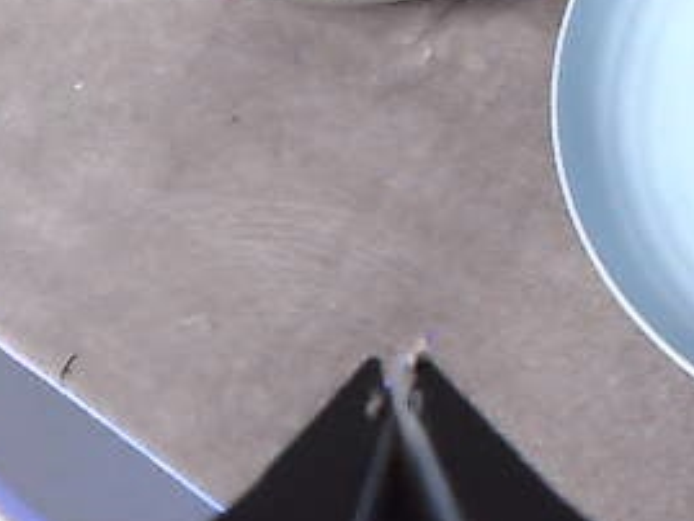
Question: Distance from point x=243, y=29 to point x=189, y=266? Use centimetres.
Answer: around 8.8 centimetres

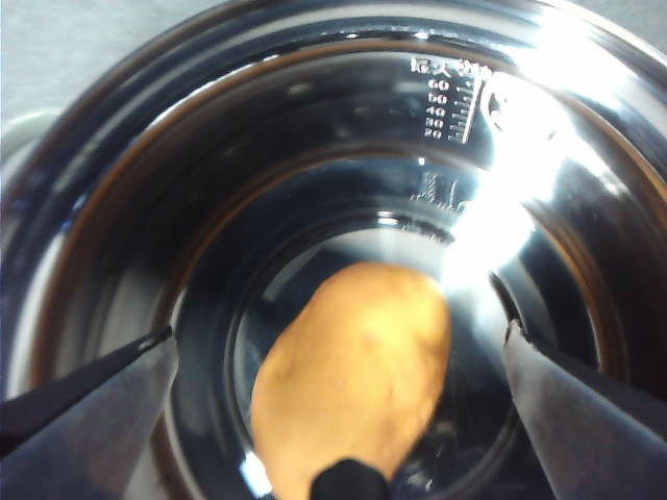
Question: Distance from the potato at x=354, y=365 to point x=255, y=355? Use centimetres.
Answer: around 7.8 centimetres

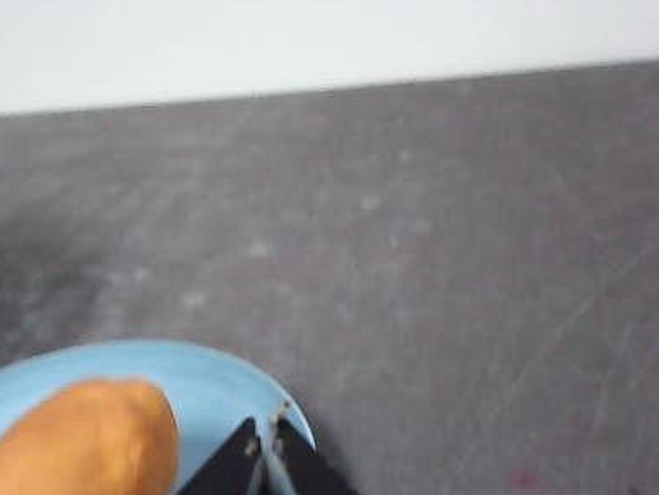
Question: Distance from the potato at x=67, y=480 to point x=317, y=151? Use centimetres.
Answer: around 41.4 centimetres

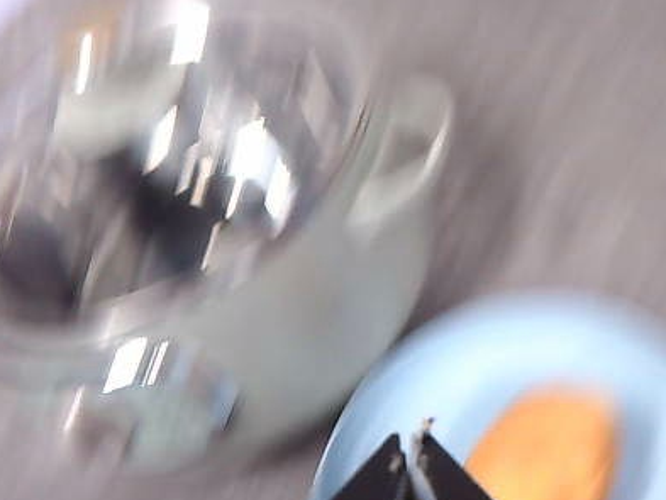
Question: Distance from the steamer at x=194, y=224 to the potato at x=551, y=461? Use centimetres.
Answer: around 29.1 centimetres

